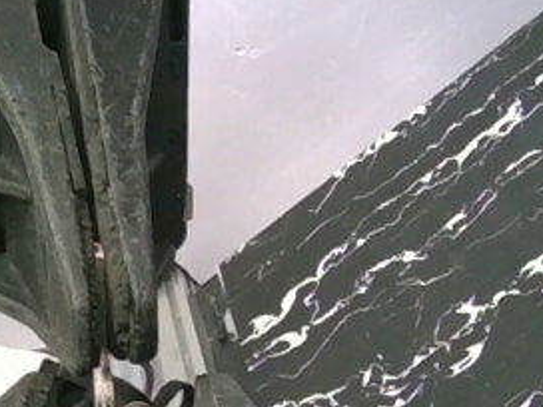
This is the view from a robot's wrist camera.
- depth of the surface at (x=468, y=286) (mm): 563
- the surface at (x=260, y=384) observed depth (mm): 619
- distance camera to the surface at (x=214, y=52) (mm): 743
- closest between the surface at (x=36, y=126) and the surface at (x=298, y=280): surface at (x=36, y=126)
